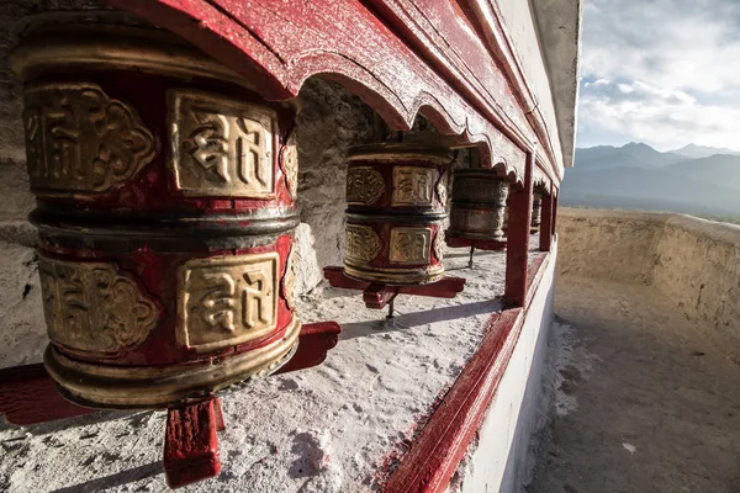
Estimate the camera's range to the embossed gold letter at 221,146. Approx. 0.411 meters
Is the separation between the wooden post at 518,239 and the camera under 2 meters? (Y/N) Y
